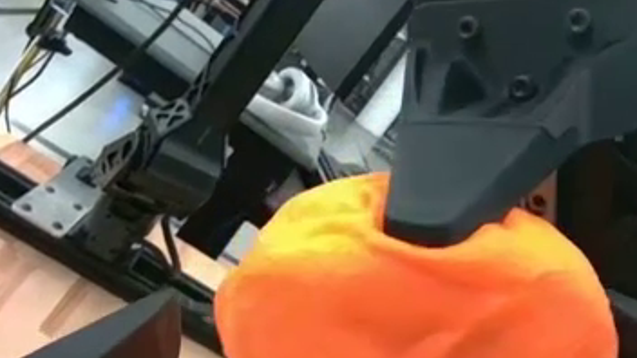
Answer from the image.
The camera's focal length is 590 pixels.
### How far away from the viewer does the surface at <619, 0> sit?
approx. 0.120 m

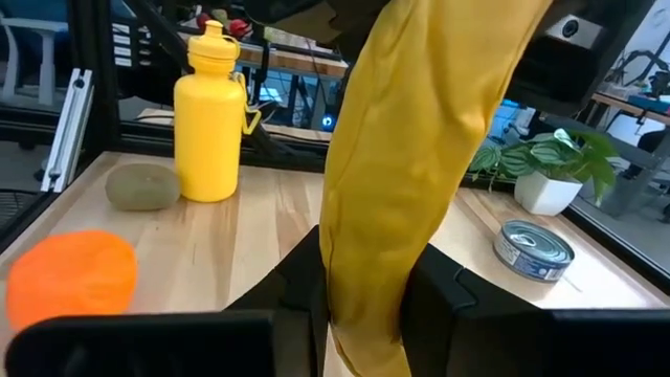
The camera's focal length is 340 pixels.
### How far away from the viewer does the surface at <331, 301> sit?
approx. 0.085 m

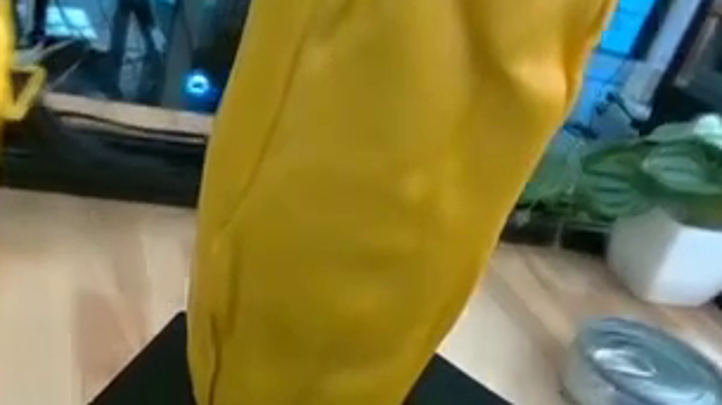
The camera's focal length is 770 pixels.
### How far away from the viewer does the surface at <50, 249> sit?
approx. 0.431 m

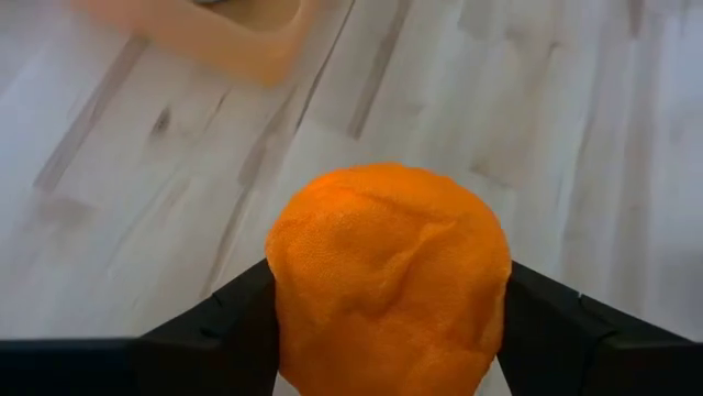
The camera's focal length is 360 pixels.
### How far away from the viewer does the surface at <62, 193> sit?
approx. 0.215 m

